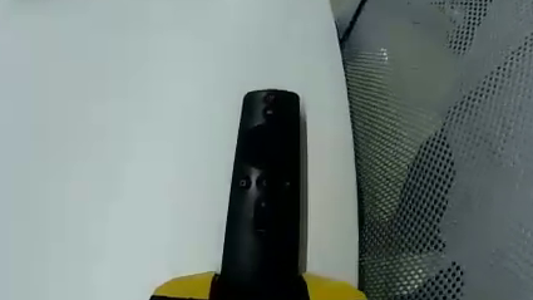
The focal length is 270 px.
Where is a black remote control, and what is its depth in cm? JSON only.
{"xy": [256, 284], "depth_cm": 10.6}
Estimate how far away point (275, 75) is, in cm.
20.1
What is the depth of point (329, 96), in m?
0.192
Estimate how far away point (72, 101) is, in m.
0.185
